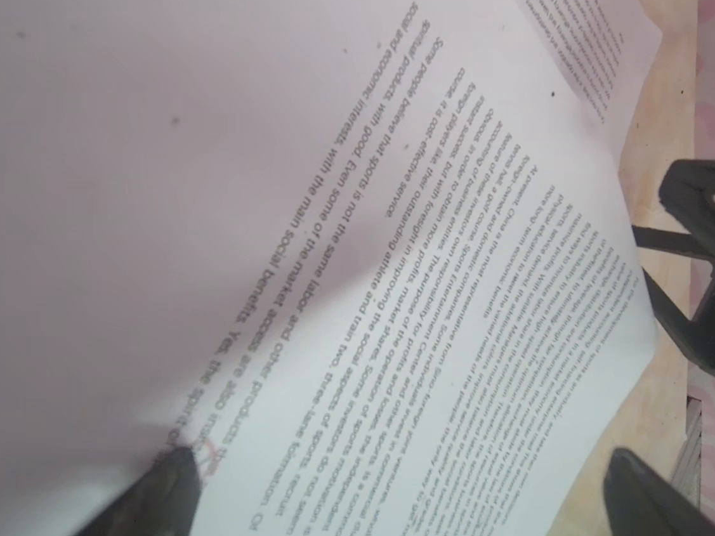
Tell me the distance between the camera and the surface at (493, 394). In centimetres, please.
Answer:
16.3 cm from the camera.
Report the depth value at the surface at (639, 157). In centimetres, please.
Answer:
21.7 cm, roughly.
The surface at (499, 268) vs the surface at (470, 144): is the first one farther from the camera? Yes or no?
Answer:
Yes.
